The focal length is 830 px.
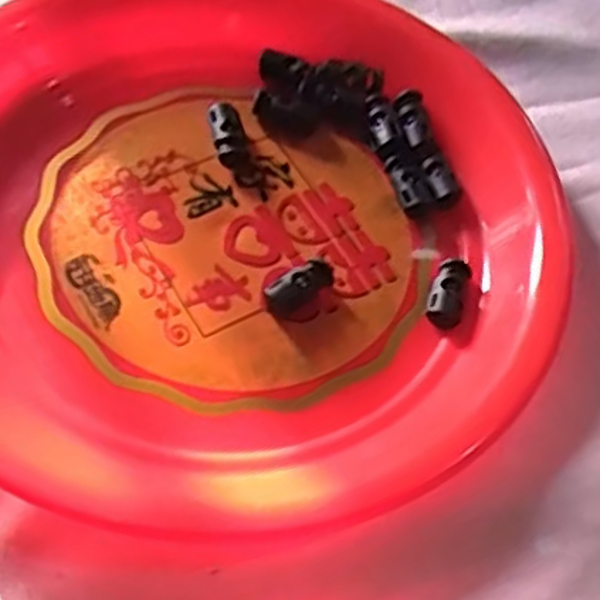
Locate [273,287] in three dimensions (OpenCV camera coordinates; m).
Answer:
(-0.010, -0.004, 0.318)

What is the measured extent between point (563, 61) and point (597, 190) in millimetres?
78

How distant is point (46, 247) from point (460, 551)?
0.627ft

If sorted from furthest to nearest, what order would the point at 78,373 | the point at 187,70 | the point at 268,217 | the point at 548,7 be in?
the point at 548,7 → the point at 187,70 → the point at 268,217 → the point at 78,373

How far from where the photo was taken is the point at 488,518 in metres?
0.268

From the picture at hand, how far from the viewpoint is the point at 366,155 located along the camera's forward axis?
1.193 feet

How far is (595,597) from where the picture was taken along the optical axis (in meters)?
0.261

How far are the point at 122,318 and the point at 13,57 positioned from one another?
12.0cm

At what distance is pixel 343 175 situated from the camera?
358 millimetres

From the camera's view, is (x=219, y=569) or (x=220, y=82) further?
(x=220, y=82)

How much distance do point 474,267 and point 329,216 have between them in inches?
2.44

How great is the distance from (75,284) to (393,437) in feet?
0.429

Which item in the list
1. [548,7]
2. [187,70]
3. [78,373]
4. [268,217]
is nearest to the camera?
[78,373]

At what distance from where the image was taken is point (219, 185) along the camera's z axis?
0.346 meters

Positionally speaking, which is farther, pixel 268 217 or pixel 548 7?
pixel 548 7

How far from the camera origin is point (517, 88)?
0.393m

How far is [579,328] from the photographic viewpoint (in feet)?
1.017

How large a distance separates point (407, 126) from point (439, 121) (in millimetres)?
14

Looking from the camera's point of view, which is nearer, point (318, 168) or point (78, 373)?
point (78, 373)

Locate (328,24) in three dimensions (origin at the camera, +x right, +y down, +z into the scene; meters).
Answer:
(0.013, -0.116, 0.379)

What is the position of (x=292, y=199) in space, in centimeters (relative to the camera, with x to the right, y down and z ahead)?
(-0.2, -3.9, 34.8)

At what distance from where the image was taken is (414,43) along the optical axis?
14.57 inches

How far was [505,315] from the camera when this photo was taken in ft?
1.019
